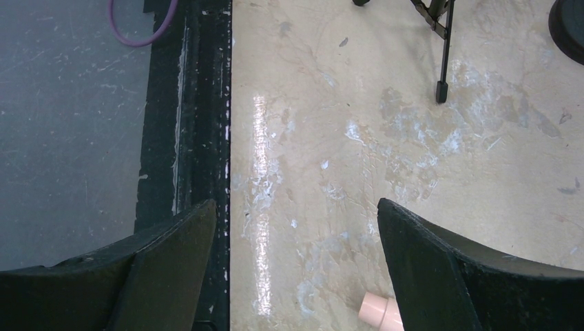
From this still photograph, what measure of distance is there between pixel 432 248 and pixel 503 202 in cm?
24.4

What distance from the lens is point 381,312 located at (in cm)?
25.6

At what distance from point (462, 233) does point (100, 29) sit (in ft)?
1.734

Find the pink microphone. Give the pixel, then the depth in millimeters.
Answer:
[380,310], 257 millimeters

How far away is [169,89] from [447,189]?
34.2 cm

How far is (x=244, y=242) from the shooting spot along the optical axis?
1.052 ft

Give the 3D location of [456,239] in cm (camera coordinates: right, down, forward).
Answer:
(5.1, 2.2, 9.5)

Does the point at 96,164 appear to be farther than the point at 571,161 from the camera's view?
Yes

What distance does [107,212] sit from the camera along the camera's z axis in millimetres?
351

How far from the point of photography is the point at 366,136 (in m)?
0.322

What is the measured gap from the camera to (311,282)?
0.979 ft

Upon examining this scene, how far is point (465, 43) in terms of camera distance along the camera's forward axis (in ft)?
1.070

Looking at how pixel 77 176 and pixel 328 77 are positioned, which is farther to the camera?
pixel 77 176

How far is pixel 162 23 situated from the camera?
0.401 meters

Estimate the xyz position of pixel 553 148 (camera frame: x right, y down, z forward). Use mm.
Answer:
(247, -20, 285)

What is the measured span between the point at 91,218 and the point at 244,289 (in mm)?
206

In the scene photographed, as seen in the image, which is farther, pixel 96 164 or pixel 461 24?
pixel 96 164

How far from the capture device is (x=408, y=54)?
335 mm
